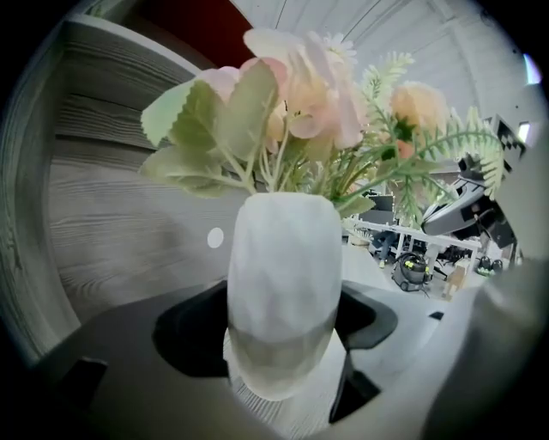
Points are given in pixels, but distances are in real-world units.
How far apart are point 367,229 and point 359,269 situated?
9.250 ft

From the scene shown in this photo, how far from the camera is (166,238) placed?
0.198 metres

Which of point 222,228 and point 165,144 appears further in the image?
point 222,228

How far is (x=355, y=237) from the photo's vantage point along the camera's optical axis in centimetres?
286.7

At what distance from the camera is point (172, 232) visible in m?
0.208

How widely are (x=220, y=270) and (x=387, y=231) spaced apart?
3.036 m

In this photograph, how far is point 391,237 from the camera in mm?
2064

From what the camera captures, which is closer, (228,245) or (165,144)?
(165,144)

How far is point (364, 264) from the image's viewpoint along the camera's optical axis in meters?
0.487

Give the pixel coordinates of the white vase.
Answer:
(282, 257)

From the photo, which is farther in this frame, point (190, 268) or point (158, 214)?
point (190, 268)

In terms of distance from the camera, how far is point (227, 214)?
33.3 cm

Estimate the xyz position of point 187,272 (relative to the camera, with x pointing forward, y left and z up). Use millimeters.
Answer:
(239, 196, -118)

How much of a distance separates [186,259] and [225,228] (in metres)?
0.124

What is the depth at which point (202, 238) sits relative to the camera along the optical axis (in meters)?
0.272

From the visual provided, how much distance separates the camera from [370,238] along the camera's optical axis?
2710mm

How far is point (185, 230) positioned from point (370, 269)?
0.627 m

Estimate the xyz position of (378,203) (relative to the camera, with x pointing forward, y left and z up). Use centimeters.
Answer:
(226.5, -209.6, 32.6)
